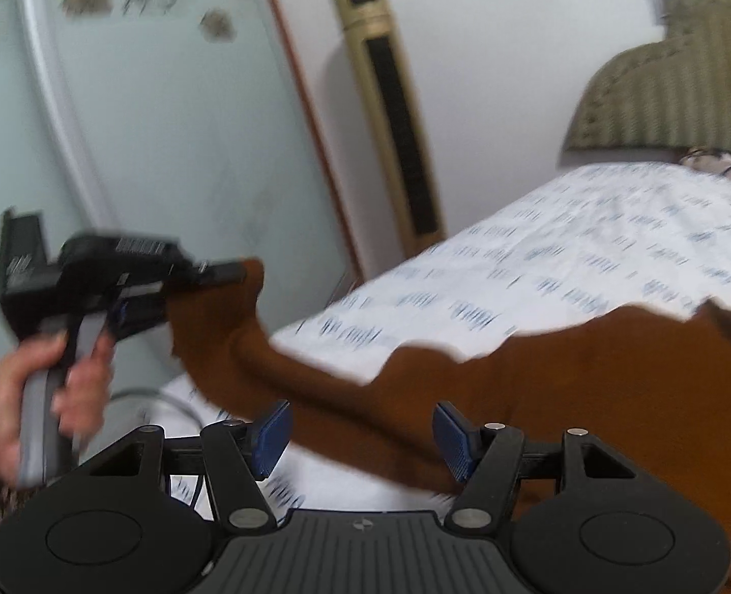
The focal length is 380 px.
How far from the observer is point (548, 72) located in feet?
2.766

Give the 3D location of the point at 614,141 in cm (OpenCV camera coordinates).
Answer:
(70.2, -45.6, 84.1)

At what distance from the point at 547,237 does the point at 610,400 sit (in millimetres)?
294

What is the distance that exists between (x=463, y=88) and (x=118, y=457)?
113.6cm

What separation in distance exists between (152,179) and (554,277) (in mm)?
606

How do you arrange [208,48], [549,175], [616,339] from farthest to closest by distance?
[549,175]
[208,48]
[616,339]

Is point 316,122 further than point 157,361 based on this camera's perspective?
Yes

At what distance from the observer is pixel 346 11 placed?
0.694 m

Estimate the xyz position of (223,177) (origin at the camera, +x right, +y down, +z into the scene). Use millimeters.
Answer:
(-289, -248, 712)

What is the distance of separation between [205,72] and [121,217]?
396mm

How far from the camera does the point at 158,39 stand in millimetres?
515

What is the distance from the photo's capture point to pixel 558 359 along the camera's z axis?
0.798 ft

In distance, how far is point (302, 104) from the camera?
1042 millimetres

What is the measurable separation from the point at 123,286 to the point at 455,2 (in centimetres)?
110.7

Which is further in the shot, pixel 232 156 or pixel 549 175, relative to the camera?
pixel 549 175

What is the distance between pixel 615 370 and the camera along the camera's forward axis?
0.228 metres

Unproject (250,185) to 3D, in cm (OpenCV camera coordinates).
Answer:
(-25.8, -25.4, 80.0)

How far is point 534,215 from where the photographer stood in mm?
525

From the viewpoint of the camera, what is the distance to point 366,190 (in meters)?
1.193

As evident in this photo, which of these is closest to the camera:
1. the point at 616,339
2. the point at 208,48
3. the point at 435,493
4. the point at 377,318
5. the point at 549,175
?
the point at 435,493

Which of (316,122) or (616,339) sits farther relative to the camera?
(316,122)

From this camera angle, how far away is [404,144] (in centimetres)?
84.5

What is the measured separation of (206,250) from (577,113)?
3.385 ft
